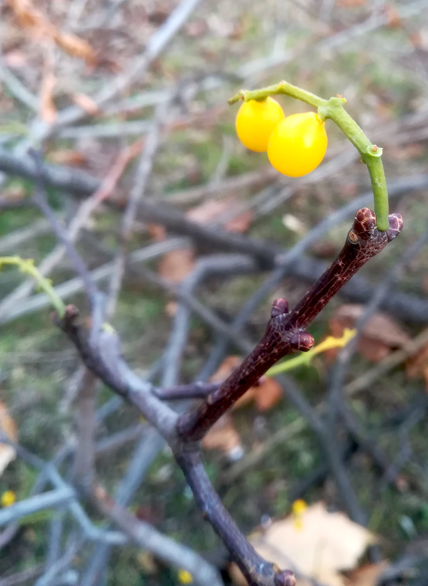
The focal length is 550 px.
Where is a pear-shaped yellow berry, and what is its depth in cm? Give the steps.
Location: (298, 144)
Edges: (281, 172), (316, 114)
Span in the image = sqrt((316 - 281)**2 + (172 - 114)**2) = 68 px
True span ~ 1.0 cm
Distance from the camera = focal length * true span / span in the image = 550 * 1.0 / 68 = 8.1 cm
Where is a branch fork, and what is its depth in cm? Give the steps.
Location: (291, 323)
Edges: (183, 439), (391, 214)
Span in the image = sqrt((391 - 183)**2 + (439 - 214)**2) = 306 px
True span ~ 4.9 cm
Distance from the camera = focal length * true span / span in the image = 550 * 4.9 / 306 = 8.8 cm
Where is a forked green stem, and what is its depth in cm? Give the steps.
Location: (346, 128)
Edges: (280, 81), (388, 222)
Span in the image = sqrt((388 - 280)**2 + (222 - 81)**2) = 178 px
True span ~ 2.4 cm
Distance from the camera = focal length * true span / span in the image = 550 * 2.4 / 178 = 7.4 cm
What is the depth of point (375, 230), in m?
0.075
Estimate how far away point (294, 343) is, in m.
0.087
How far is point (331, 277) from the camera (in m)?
0.082
